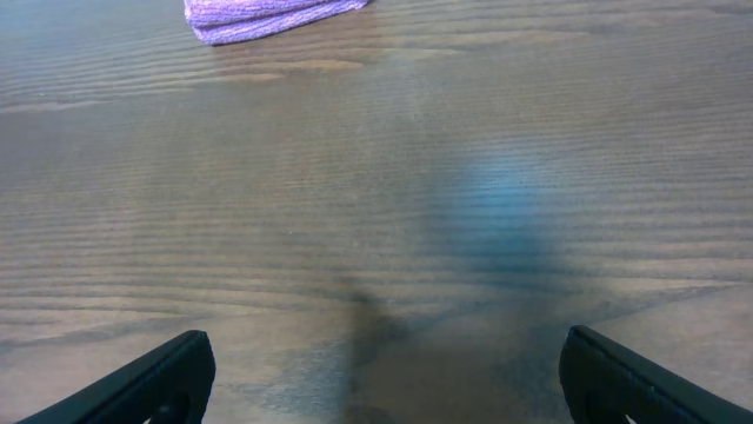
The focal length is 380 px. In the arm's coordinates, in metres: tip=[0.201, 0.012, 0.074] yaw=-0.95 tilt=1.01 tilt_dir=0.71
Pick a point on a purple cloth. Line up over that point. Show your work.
Purple cloth: at (228, 21)
Where the gripper would land: (403, 389)
Gap right in the image ~ -0.131 m
Gap up in the image ~ 0.264 m
Image right, in the arm's axes = (cos(yaw), sin(yaw)) = (cos(-0.95), sin(-0.95)) = (0.582, -0.813)
Image up, in the arm's axes = (-sin(yaw), cos(yaw)) = (0.813, 0.582)
Move = gap right * image right + gap up * image up = -0.131 * (0.582, -0.813) + 0.264 * (0.813, 0.582) = (0.138, 0.260) m
Target = tip + move = (0.201, 0.012) + (0.138, 0.260) = (0.339, 0.272) m
Distance to move = sqrt(0.138**2 + 0.260**2) = 0.294 m
Already lined up (within 0.02 m)? 0.294 >= 0.02, so no
